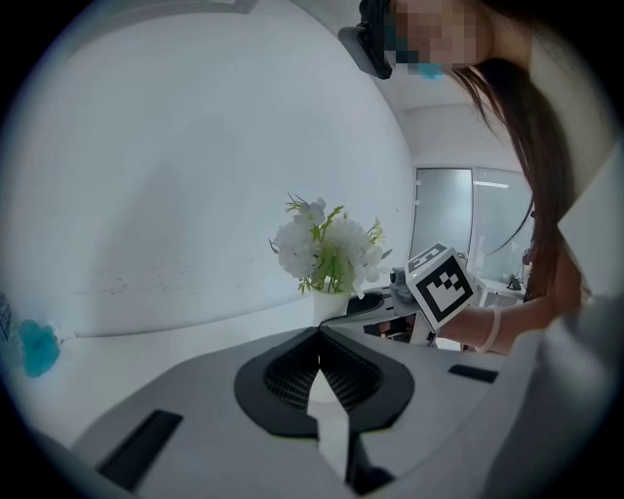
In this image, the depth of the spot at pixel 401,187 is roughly 51.0 inches.
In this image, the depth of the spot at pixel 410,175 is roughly 61.4 inches.
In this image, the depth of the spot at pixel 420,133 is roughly 57.8 inches.
